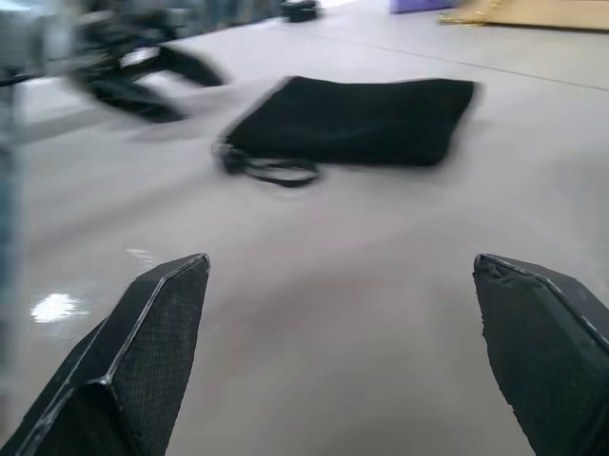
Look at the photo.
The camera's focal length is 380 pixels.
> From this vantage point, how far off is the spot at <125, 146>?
approx. 11 in
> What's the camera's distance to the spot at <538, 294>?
approx. 3 in
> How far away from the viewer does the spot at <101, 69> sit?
approx. 12 in
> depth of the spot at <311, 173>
approx. 9 in
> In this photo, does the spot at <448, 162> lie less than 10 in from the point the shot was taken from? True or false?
true
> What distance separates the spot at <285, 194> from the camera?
approx. 8 in
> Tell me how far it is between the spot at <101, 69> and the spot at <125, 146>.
approx. 3 in
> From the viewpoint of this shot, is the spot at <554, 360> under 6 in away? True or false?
true
